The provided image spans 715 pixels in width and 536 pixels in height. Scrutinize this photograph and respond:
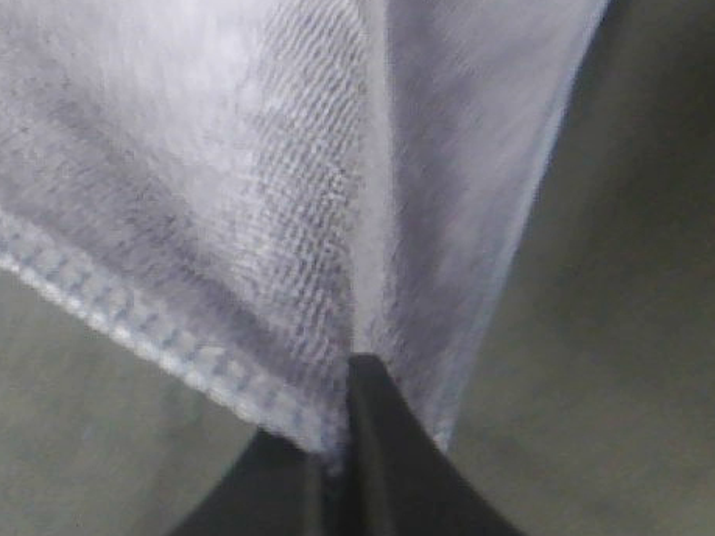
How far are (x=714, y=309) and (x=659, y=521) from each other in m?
0.071

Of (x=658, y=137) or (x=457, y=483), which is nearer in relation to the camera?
(x=457, y=483)

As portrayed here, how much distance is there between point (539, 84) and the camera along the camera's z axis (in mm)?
219

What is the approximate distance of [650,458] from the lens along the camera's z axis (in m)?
0.253

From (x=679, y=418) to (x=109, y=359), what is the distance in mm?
182

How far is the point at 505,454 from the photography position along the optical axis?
0.257 meters

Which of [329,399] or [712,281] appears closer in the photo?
[329,399]

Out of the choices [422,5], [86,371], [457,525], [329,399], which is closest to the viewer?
[457,525]

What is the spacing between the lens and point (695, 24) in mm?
217

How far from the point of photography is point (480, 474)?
0.854 feet

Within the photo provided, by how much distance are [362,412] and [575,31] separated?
0.158 meters

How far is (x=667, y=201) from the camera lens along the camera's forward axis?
9.09 inches

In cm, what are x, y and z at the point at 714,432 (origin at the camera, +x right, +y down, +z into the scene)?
(10.9, 5.0, 24.9)

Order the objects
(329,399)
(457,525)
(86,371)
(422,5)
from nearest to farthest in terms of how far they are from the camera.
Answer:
(457,525)
(329,399)
(422,5)
(86,371)

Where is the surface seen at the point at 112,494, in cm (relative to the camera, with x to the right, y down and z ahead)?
(-8.4, 7.8, 27.4)

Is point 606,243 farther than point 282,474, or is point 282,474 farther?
point 606,243

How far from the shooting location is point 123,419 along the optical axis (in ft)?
0.871

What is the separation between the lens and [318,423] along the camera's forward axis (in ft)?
0.314

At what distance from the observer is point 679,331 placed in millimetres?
241

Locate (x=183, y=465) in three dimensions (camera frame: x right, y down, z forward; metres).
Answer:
(-0.059, 0.066, 0.269)

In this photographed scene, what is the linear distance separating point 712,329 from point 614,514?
0.222 ft

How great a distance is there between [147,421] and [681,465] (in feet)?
0.564

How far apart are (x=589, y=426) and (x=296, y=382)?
0.557ft
